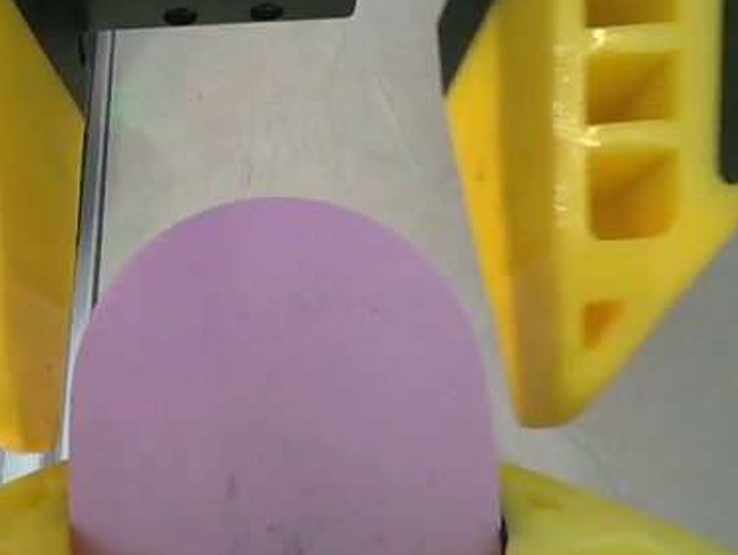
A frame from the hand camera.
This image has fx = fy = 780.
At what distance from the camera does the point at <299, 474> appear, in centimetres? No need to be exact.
about 7 cm
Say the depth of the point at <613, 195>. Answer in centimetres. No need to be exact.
about 10 cm
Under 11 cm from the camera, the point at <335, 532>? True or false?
true
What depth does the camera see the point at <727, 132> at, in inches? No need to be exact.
about 4 in
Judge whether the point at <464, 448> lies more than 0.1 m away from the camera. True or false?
false
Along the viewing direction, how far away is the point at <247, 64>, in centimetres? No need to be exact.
about 46 cm
